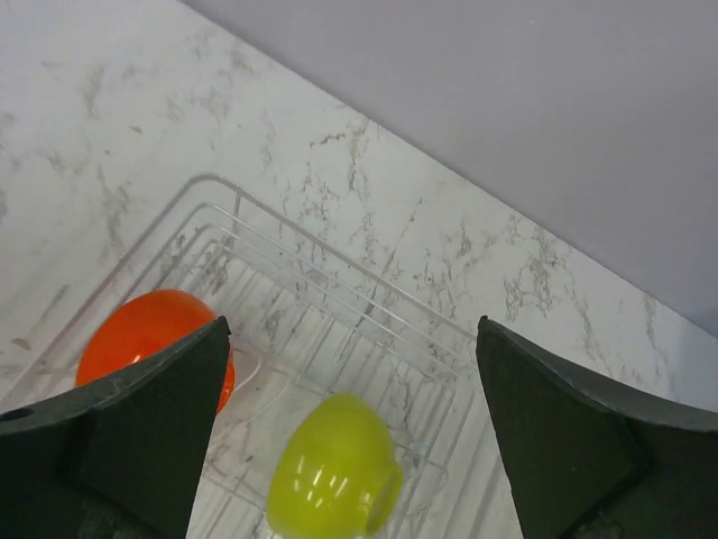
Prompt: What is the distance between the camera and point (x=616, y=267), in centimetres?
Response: roughly 54.8 centimetres

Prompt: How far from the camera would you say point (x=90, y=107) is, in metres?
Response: roughly 0.440 metres

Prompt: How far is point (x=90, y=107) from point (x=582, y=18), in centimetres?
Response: roughly 45.9 centimetres

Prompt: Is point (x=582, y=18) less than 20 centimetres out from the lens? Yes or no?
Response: no

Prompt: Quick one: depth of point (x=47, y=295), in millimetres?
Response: roughly 376 millimetres

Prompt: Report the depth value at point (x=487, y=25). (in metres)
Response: roughly 0.378 metres

